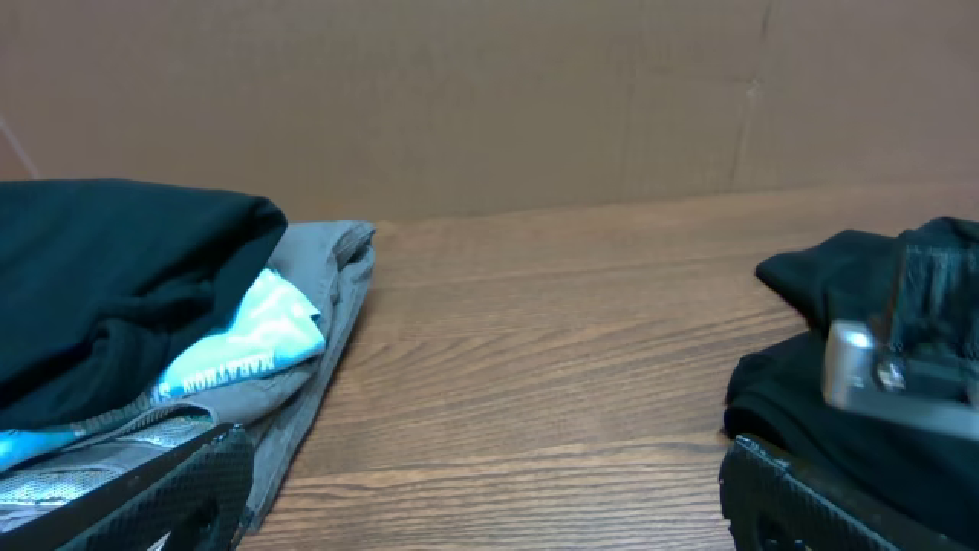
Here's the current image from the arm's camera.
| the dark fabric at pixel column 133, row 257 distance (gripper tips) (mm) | 281 |
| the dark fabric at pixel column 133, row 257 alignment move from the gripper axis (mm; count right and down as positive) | -206, 42 |
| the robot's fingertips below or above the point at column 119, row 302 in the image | below |
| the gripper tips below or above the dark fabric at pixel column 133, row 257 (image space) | below |
